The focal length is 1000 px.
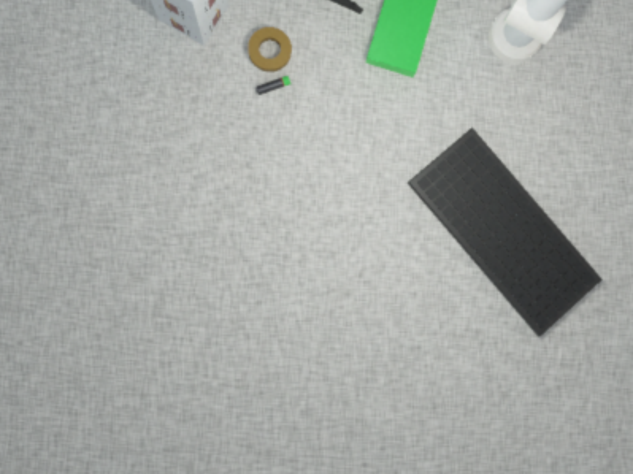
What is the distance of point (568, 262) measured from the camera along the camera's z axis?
57.95 inches

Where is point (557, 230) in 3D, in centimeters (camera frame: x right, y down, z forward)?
(36.0, -0.9, 147.8)

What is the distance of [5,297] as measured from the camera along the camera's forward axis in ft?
4.77

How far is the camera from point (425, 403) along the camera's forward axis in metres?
1.47

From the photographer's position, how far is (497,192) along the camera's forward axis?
4.838 feet

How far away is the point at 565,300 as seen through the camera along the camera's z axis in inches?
57.91

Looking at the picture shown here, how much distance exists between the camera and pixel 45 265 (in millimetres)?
1459

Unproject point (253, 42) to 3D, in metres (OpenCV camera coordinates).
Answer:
(-0.093, -0.287, 1.473)

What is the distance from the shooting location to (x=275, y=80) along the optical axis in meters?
1.48

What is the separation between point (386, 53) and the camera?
1.47m

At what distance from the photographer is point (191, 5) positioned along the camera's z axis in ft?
4.24
